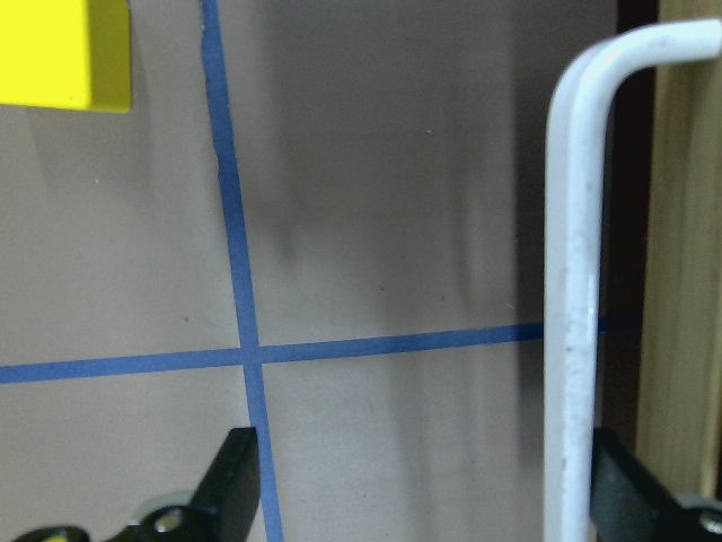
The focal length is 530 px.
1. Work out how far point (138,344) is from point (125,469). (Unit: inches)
3.1 inches.
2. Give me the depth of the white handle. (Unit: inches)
5.1 inches.
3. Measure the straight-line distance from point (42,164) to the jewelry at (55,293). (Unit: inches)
No jewelry in view, so I can't say.
